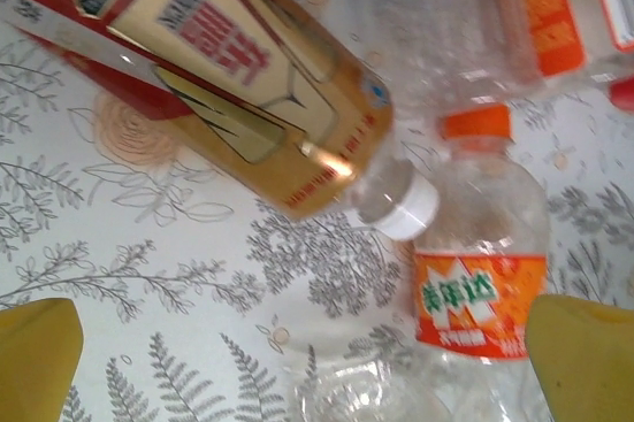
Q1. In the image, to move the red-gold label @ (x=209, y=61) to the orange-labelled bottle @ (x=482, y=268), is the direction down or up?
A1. down

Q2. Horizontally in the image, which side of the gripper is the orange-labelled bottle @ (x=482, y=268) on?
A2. right

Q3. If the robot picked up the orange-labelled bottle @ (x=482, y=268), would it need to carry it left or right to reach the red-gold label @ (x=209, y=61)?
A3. left

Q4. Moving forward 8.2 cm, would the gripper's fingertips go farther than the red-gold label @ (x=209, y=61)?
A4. yes

